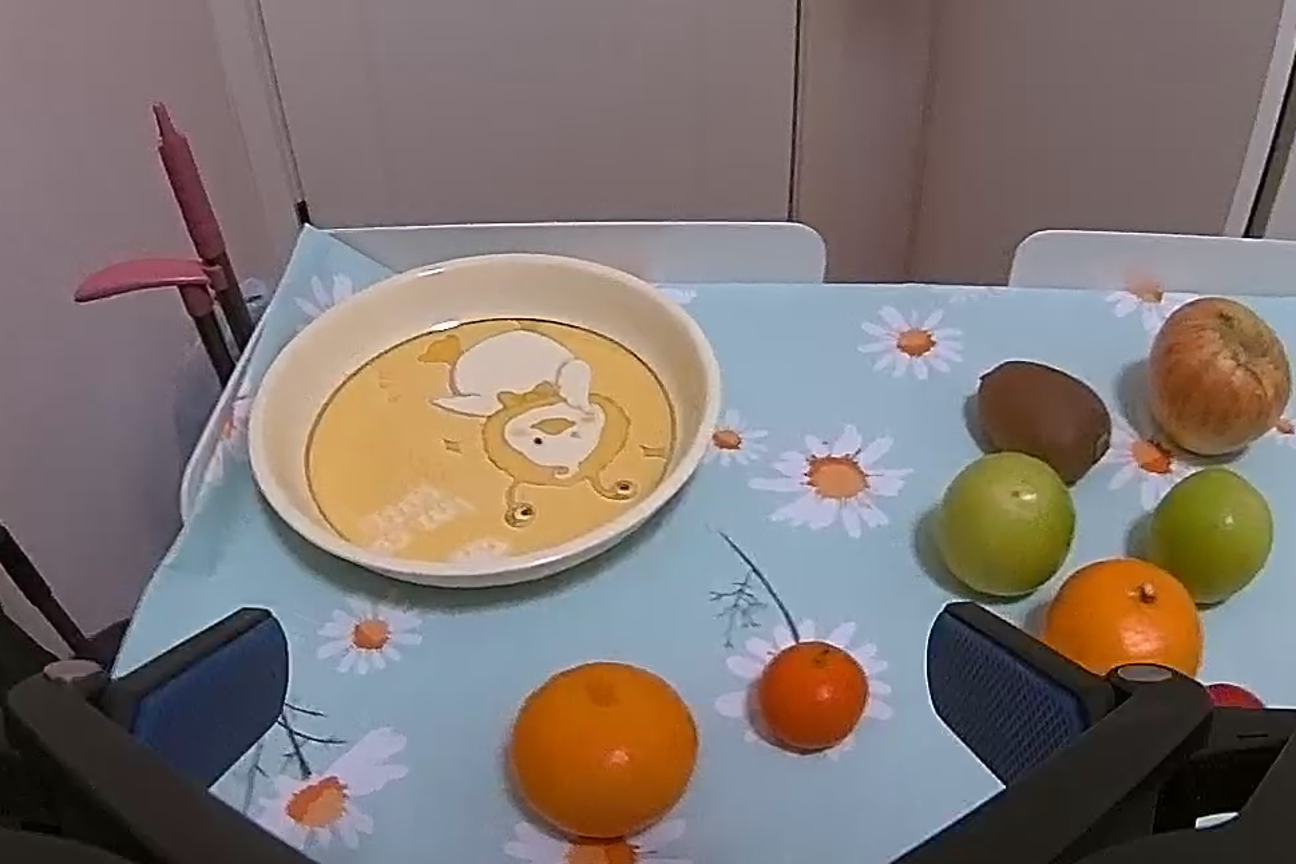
**Question:** If you spun the picture half a turn, which of the green fruit at (x=1003, y=527) or the orange at (x=602, y=745) would sit lower in the frame?
**Answer:** the green fruit

**Question:** If this camera image were flipped horizontally twice, which side of the orange at (x=602, y=745) would the green fruit at (x=1003, y=527) be on: left or right?
**Answer:** right

**Question:** Which half of the frame is the better place to drop a tool that must not touch the green fruit at (x=1003, y=527), left or right?
**Answer:** left

